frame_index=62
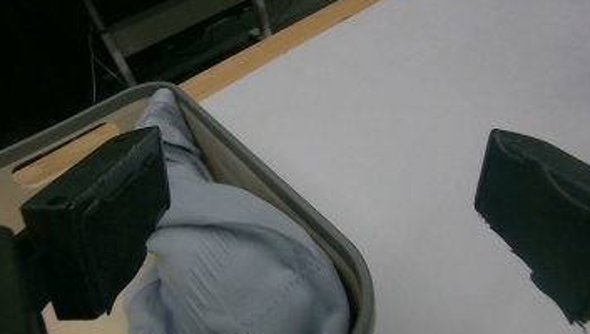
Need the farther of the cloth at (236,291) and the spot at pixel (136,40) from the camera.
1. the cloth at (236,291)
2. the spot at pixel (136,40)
2
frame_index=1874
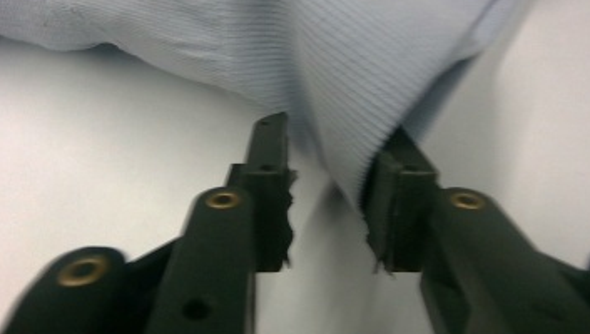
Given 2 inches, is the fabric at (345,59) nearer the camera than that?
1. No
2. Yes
1
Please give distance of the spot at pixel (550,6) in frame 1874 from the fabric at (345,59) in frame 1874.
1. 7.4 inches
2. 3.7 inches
2
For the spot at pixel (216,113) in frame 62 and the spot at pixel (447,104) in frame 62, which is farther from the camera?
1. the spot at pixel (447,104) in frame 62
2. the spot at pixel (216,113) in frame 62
2
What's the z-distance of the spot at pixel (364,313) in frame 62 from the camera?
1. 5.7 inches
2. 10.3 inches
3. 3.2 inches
1
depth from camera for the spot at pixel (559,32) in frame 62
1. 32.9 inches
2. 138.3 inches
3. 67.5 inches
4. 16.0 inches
4
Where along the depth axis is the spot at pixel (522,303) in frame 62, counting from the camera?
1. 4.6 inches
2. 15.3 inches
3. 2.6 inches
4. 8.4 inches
4
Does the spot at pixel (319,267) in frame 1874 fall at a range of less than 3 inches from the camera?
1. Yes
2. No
2
